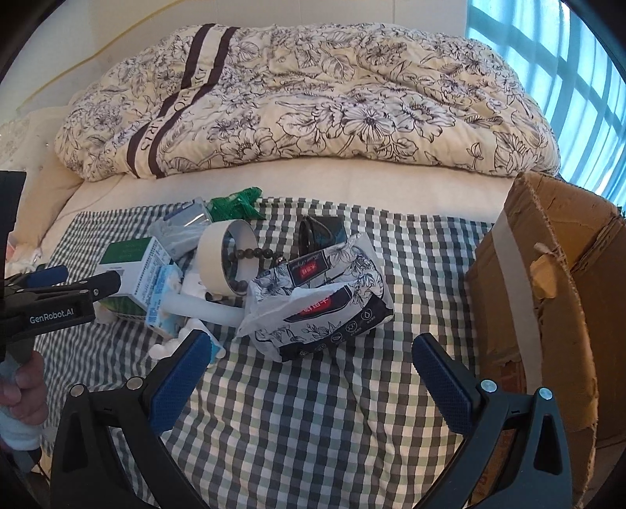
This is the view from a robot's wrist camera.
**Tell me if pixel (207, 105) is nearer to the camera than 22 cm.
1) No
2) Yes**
1)

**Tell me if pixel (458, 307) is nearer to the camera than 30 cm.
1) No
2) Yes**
2)

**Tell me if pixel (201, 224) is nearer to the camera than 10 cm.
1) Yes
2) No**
2)

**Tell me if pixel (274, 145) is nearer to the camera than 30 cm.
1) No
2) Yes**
1)

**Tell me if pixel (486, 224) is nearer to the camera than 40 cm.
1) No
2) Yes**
2)

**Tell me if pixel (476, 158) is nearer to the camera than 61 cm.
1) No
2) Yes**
2)

